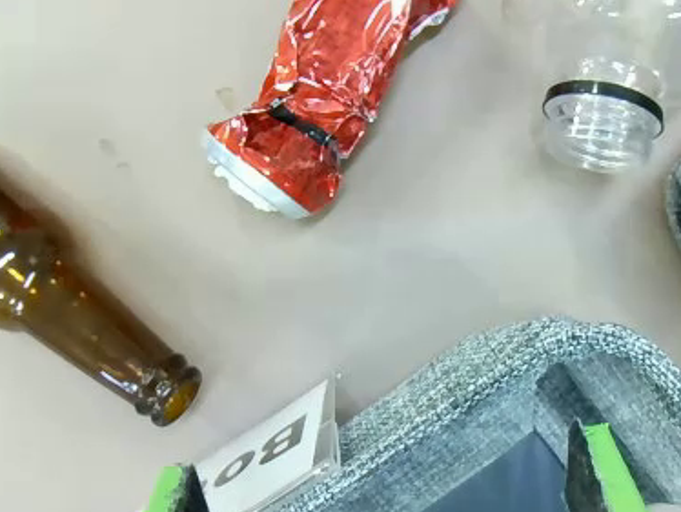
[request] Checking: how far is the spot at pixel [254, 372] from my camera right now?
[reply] 25.5 cm
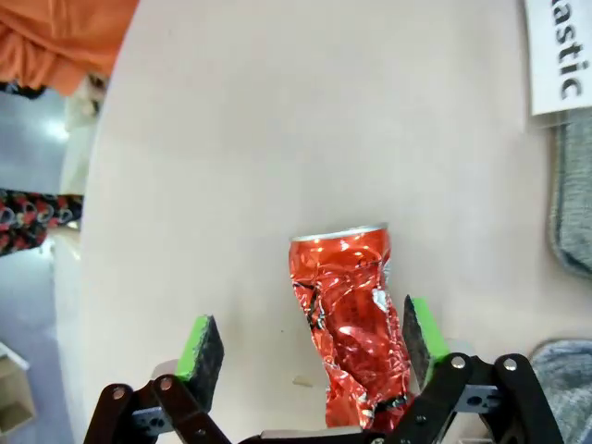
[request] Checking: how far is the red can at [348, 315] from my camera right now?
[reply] 15.1 cm
